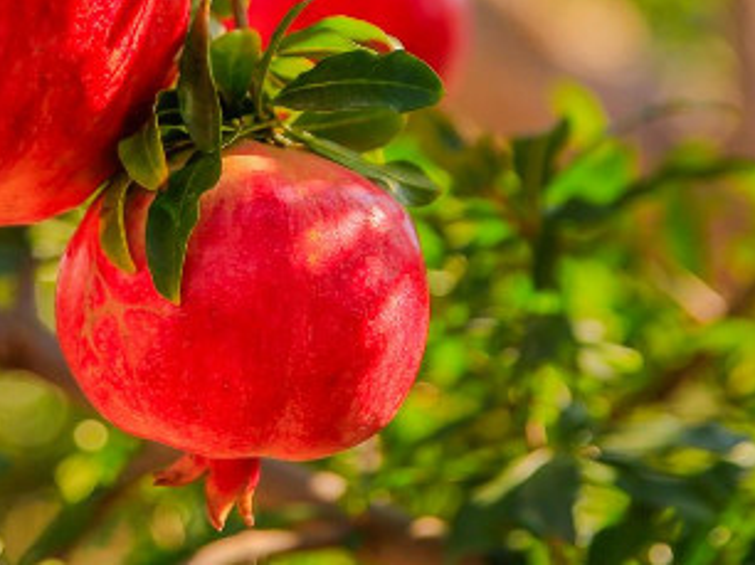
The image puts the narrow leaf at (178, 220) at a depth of 47.3 cm.
